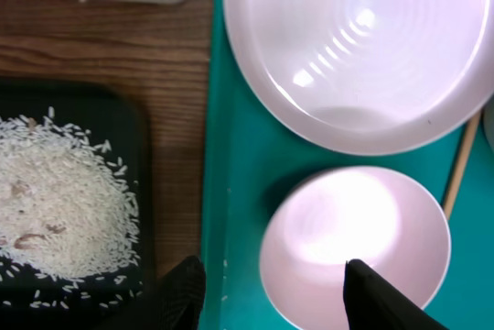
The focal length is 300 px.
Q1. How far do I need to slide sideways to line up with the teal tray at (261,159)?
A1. 1.0 cm left to line up with the teal tray at (261,159).

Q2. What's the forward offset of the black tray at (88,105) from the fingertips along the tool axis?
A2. About 12.4 cm, forward only.

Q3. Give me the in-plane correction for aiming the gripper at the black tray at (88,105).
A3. The move is 12.5 cm left and 2.1 cm up.

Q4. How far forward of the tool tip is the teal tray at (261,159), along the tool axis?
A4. About 12.3 cm.

